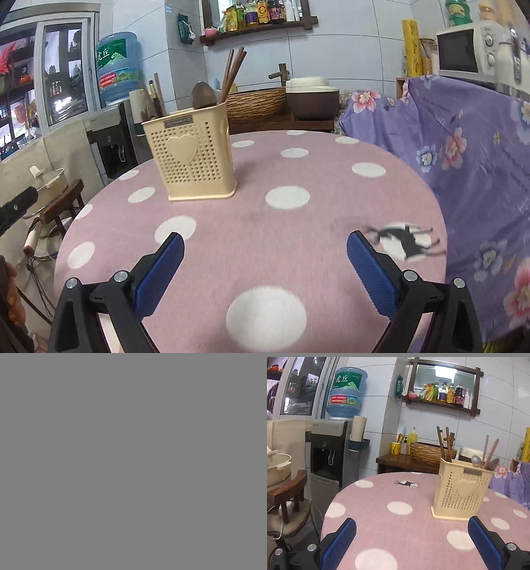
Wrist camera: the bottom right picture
[request] Quick one: the round pink polka-dot table located at [411, 542] or the cream perforated utensil holder located at [460, 490], which is farther out from the camera?
[A] the round pink polka-dot table
[B] the cream perforated utensil holder
[reply] [B] the cream perforated utensil holder
[request] Quick one: the metal spoon located at [476, 461] or the surface at [433, 374], which is farther out from the camera?
[A] the metal spoon located at [476, 461]
[B] the surface at [433, 374]
[reply] [B] the surface at [433, 374]
[request] Quick one: the surface at [451, 389] or the surface at [348, 426], which is farther out from the camera?
[A] the surface at [348, 426]
[B] the surface at [451, 389]
[reply] [B] the surface at [451, 389]
[request] Quick one: the surface at [299, 439] or the surface at [298, 472], which is farther out from the camera?
[A] the surface at [298, 472]
[B] the surface at [299, 439]
[reply] [B] the surface at [299, 439]
[request] Quick one: the surface at [479, 495] or the surface at [507, 506], which is farther out from the camera?
[A] the surface at [507, 506]
[B] the surface at [479, 495]
[reply] [A] the surface at [507, 506]
